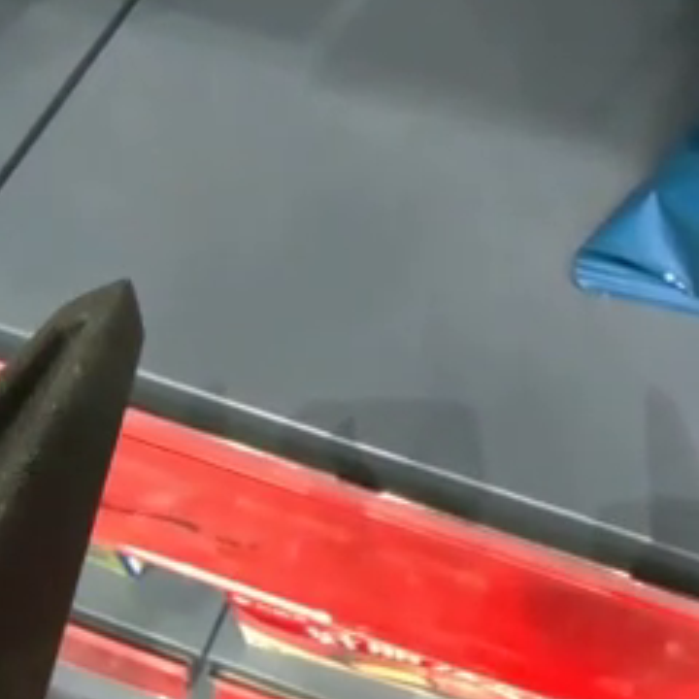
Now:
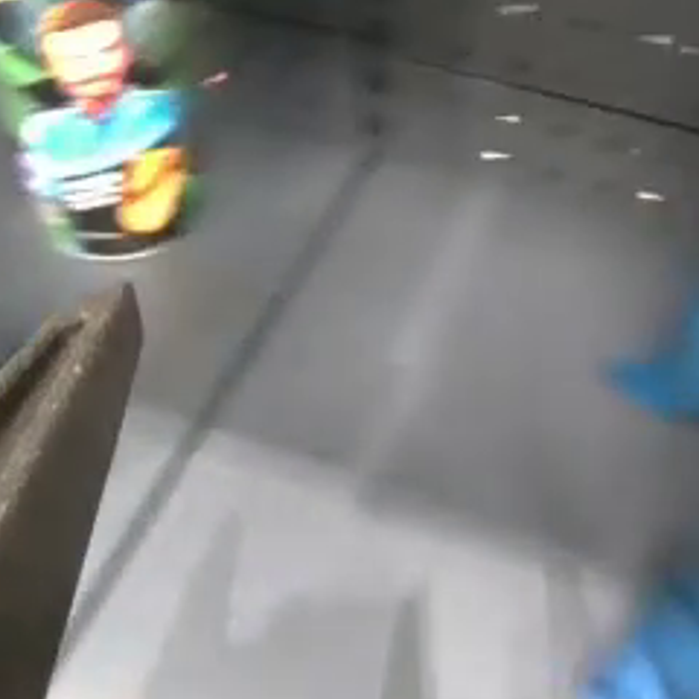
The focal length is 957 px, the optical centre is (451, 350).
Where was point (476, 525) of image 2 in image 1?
[453, 97]
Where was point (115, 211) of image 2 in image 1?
out of view
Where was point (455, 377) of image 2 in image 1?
out of view
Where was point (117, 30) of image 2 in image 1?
out of view
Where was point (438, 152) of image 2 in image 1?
out of view
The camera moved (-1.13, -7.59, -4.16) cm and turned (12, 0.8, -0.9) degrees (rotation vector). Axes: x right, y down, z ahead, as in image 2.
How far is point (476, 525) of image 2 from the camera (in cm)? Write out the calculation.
In image 1: (453, 97)
Lens distortion: small
With the camera's turn undone = (453, 97) rotated by (-12, -0.8, 0.9) degrees = (442, 303)
Shift in y = 303 - 525 = -222 px
Pixels from centre = 303 - 350 = -47 px
Depth = (focal length · move down - pixels from centre · move ahead) / shift = (957 · (-7.59) - (-47) · (-4.16)) / (-222) = (-7263.63 - 195.52) / (-222) = -7459.15 / (-222) = 33.6 cm
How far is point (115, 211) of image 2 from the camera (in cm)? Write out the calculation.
In image 1: out of view, so can't triangulate
Estimated depth ≈ 38.3 cm
